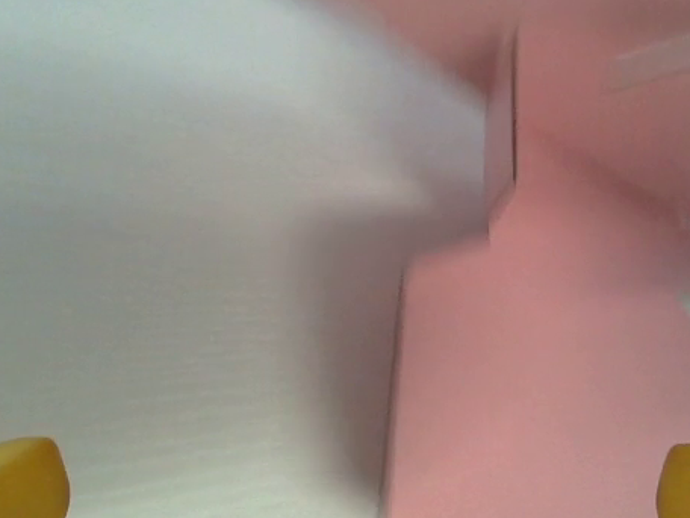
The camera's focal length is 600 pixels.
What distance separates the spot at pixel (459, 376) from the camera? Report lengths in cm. 19.5 cm.
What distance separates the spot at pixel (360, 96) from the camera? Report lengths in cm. 19.8 cm.
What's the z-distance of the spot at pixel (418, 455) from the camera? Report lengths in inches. 7.2 in.
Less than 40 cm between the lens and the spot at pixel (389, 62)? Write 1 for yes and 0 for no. 1
